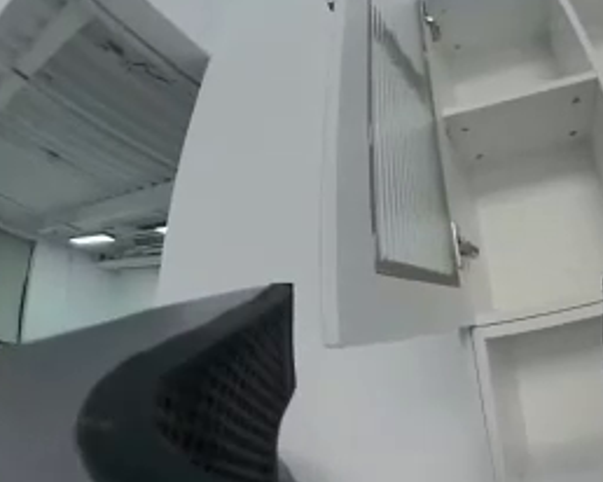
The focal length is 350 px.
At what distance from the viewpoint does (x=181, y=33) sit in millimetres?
1395

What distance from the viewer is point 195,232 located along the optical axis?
1.212 metres

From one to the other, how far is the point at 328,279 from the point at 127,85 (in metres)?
2.393

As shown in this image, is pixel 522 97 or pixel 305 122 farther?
pixel 305 122

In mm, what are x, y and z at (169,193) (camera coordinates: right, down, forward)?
(-1319, -418, 3743)

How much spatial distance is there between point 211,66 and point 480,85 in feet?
3.871

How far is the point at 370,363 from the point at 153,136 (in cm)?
252.6

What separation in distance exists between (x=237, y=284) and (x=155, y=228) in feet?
12.909

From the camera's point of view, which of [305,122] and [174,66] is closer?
[305,122]

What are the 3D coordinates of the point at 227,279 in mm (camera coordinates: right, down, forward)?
(-201, 107, 1070)

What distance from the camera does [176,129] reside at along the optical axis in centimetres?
260.6

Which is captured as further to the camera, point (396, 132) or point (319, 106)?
point (319, 106)

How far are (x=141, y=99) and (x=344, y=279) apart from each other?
97.25 inches

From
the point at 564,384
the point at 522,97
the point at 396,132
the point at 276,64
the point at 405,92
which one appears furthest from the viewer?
the point at 276,64

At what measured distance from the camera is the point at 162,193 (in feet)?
12.362

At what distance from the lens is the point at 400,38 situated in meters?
0.400

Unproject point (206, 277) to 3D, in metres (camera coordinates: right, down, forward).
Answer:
(-0.273, 0.108, 1.129)

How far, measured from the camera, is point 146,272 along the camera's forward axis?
5.732 meters

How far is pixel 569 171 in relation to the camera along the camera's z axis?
55.7cm

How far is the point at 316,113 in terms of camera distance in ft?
3.309

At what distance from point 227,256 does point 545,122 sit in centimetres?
89.5

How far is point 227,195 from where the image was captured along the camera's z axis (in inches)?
45.46

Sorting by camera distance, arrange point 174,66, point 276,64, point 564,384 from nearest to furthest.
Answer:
point 564,384, point 276,64, point 174,66
